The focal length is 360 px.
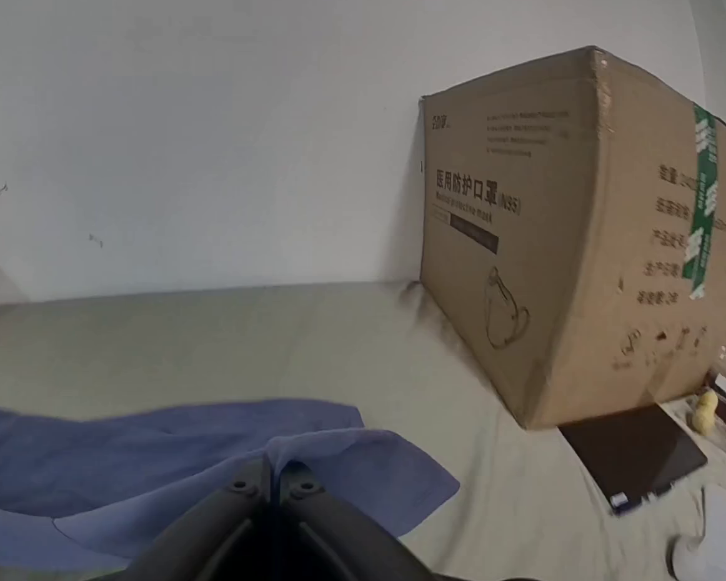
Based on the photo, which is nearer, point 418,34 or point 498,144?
point 498,144

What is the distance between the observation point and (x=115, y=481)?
27.7 centimetres

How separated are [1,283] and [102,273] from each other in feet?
1.465

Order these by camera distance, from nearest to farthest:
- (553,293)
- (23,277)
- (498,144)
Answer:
1. (553,293)
2. (498,144)
3. (23,277)

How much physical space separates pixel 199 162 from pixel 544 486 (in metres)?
0.929

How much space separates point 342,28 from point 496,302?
712 mm

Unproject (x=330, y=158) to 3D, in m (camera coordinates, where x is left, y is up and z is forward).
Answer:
(0.070, 0.326, 0.848)

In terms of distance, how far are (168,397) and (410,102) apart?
2.764 feet

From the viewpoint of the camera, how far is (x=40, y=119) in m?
0.621

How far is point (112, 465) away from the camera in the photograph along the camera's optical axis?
11.53 inches

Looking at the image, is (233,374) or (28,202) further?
(28,202)

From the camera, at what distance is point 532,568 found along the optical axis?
24.9 centimetres

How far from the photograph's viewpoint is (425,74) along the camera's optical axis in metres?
0.804

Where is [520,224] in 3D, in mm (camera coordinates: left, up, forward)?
(-220, 91, 466)

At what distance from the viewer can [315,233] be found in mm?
912

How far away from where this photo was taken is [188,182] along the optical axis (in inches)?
31.38

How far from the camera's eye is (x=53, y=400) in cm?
37.5

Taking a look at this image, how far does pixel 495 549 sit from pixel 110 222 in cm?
105.4

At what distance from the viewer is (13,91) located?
559mm

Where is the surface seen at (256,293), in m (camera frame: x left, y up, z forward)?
(0.251, -0.005, 0.815)

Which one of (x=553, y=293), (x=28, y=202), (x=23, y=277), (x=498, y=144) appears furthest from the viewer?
(x=23, y=277)

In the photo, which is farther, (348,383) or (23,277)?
(23,277)

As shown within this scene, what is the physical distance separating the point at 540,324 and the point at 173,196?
2.774ft
